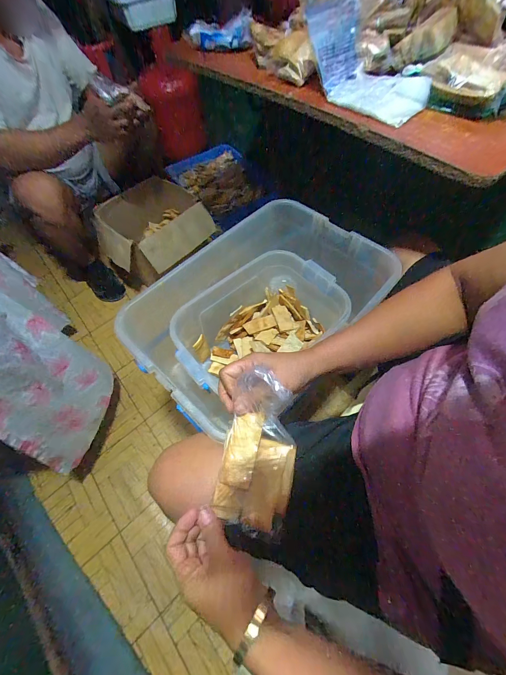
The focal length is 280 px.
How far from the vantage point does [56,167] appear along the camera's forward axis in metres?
0.951

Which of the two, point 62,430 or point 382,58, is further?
point 62,430

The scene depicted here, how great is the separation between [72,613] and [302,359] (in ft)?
3.069

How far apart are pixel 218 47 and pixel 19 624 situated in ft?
4.490

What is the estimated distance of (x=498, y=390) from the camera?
202 mm

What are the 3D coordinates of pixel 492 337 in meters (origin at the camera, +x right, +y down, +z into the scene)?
(0.192, 0.000, 0.223)

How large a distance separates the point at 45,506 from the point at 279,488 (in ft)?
2.851

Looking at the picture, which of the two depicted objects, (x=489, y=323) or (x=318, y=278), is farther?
(x=318, y=278)

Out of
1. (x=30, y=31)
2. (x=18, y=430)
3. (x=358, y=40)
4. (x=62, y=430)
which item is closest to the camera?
(x=358, y=40)

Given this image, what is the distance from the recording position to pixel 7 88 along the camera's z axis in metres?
0.751

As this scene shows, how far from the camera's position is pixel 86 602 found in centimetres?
74.4

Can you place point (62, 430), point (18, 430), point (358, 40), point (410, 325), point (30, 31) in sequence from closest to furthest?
point (410, 325) < point (358, 40) < point (18, 430) < point (62, 430) < point (30, 31)

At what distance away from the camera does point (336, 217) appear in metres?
0.587

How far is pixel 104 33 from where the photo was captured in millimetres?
852

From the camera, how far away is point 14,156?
33.48 inches

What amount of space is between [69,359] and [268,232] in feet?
2.004

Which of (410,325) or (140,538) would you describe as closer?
(410,325)

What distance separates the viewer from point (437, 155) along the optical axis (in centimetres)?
39.8

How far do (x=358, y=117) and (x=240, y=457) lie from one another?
52.8 centimetres

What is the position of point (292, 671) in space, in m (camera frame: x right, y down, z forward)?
(0.031, 0.262, 0.218)

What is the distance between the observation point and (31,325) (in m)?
0.626

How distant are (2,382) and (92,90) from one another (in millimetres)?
752

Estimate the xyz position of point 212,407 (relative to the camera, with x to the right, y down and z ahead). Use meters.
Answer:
(-0.096, 0.168, 0.667)
